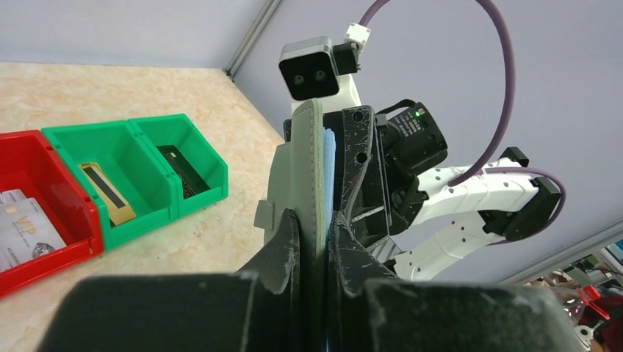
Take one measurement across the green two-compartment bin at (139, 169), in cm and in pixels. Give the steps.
Real size ≈ 18.6 cm
Opposite edges: (122, 120), (169, 224)
Apparent size = √((169 - 122)² + (224 - 120)²) = 114 px
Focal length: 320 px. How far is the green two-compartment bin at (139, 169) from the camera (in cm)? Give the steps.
Distance = focal length · real size / apparent size = 320 · 18.6 / 114 = 52.2 cm
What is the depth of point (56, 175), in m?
0.406
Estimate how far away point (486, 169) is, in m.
0.428
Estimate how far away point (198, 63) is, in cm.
92.4
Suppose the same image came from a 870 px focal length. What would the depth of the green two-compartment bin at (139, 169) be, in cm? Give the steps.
Distance = focal length · real size / apparent size = 870 · 18.6 / 114 = 141.9 cm
